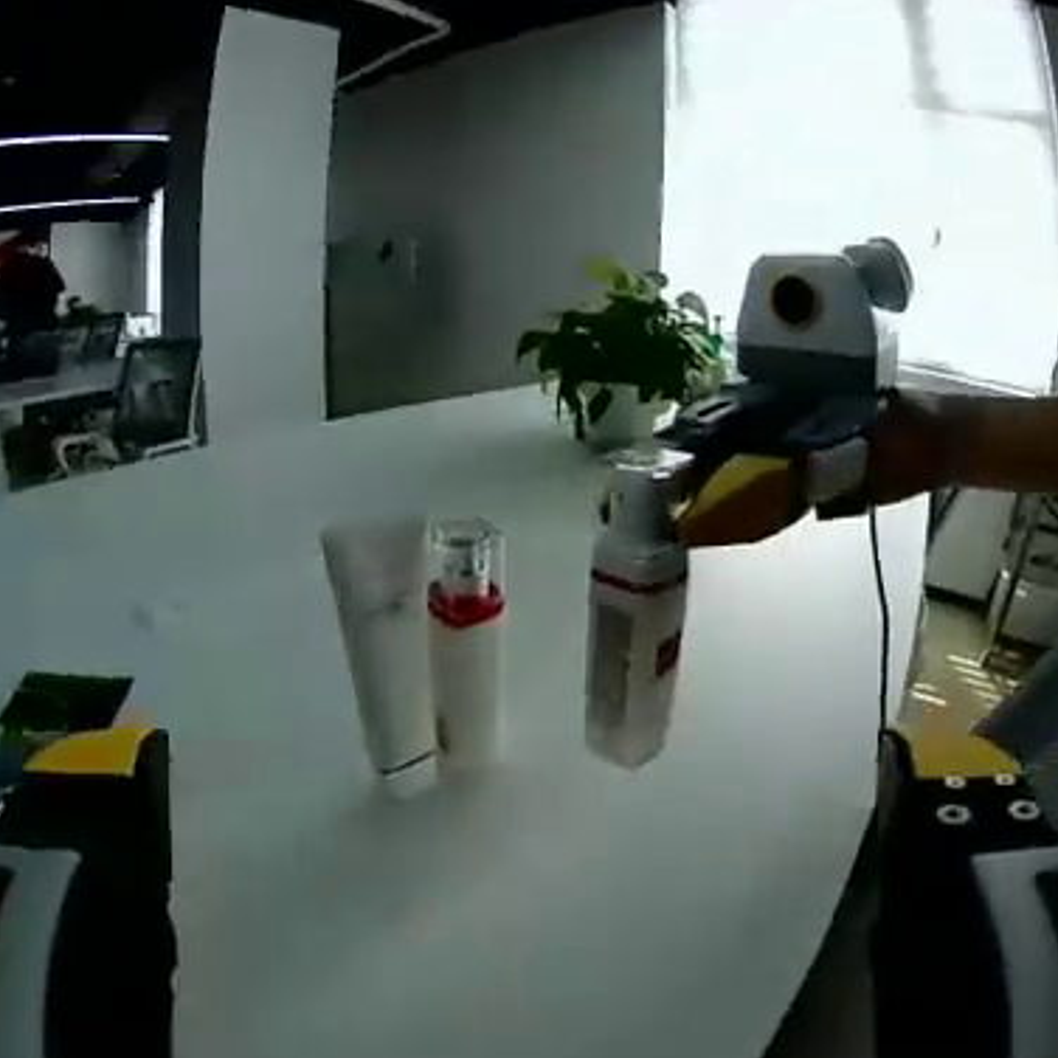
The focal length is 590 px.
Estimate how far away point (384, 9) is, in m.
2.52
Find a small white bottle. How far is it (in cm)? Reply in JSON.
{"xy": [640, 555], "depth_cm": 19.0}
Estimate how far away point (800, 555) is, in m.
0.68
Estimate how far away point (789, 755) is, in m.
0.36
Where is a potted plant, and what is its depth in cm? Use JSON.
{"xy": [634, 355], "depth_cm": 104.6}
